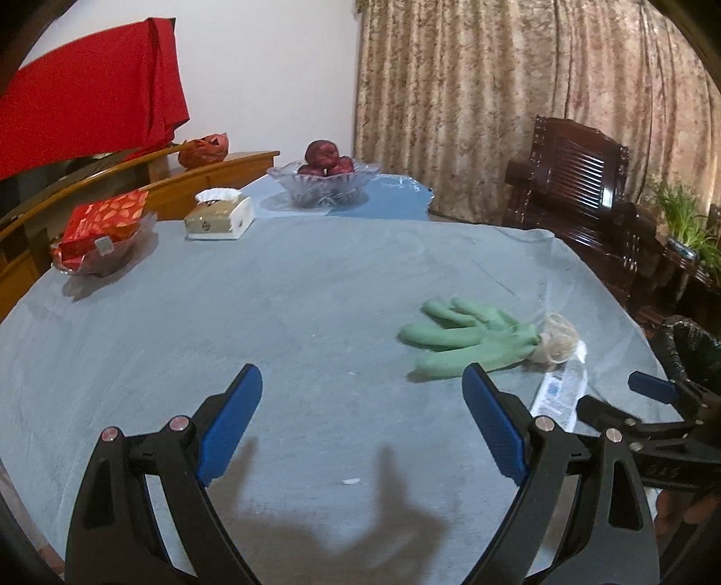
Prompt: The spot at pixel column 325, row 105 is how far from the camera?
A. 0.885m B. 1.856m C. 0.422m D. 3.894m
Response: B.

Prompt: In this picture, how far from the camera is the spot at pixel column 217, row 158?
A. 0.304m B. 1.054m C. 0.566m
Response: B.

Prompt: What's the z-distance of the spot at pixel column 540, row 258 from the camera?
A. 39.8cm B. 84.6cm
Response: A.

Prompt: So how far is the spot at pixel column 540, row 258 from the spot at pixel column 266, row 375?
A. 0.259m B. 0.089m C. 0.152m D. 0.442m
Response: D.

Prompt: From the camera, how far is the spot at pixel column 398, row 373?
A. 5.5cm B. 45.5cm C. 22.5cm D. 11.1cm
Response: C.

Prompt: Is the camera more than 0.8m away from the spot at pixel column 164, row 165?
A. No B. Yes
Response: B.

